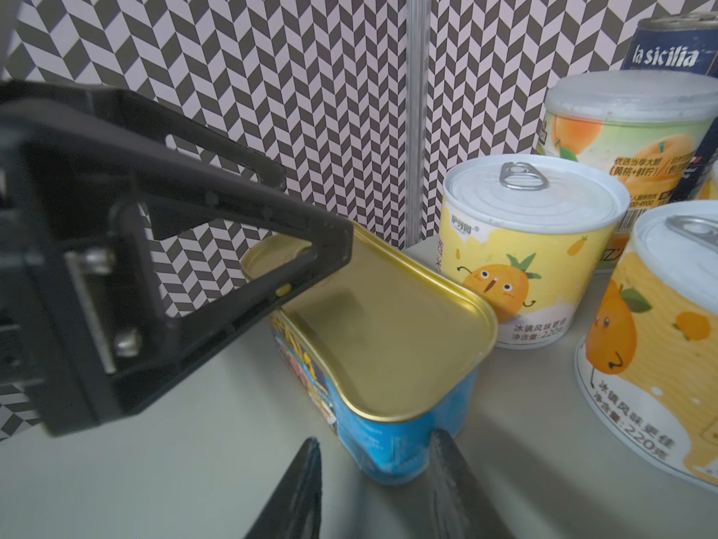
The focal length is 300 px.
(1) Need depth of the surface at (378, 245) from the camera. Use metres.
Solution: 0.150 metres
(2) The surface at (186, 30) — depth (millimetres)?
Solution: 420 millimetres
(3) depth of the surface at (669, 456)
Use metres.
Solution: 0.095 metres
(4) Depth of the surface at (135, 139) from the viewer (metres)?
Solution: 0.066 metres
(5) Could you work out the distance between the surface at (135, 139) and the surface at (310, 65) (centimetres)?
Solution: 55.0 centimetres
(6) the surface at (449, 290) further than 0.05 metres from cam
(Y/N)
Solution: Y
